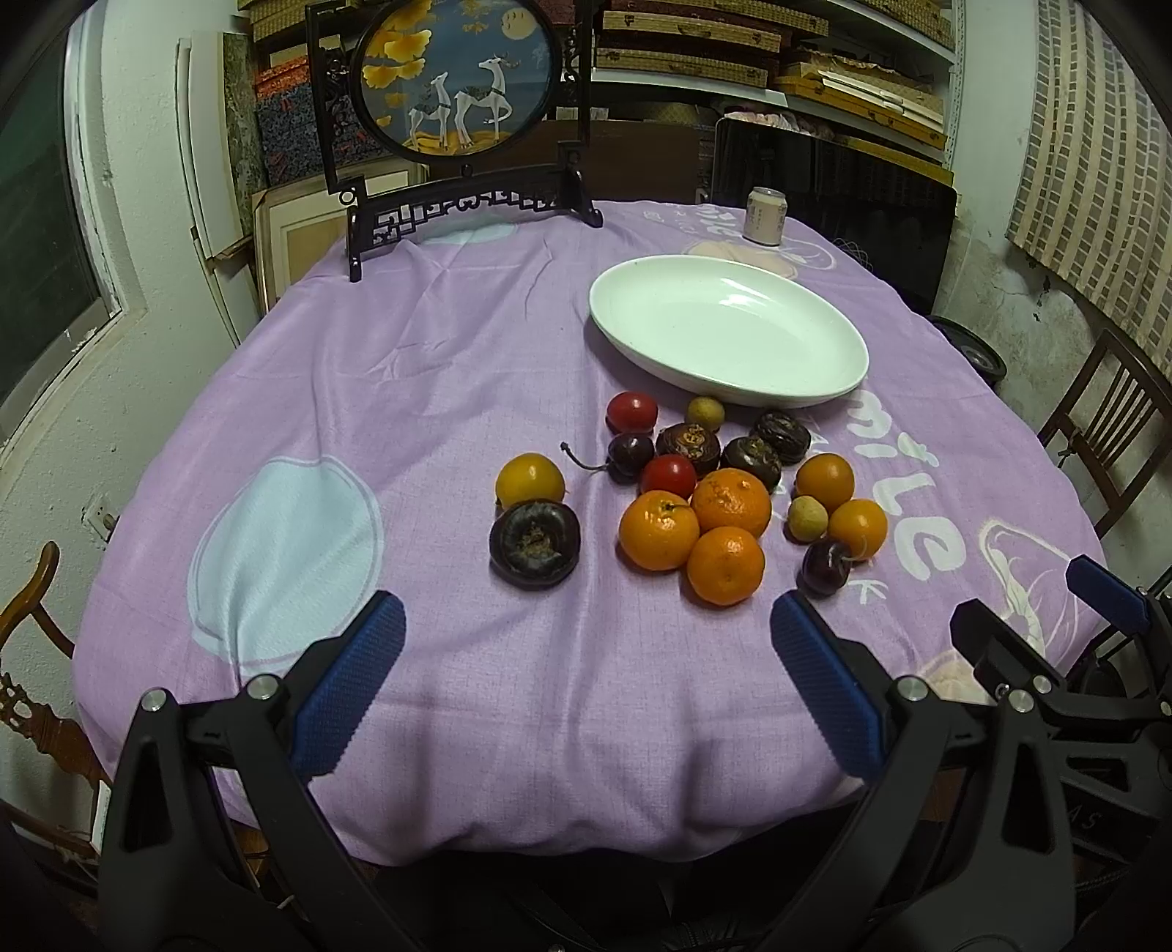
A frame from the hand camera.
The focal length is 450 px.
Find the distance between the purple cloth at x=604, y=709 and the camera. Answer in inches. 6.7 in
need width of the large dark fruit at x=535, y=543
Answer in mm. 44 mm
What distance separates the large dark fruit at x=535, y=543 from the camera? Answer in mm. 213 mm
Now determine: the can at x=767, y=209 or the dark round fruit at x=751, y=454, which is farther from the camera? the can
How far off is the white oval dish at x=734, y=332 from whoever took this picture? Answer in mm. 392 mm
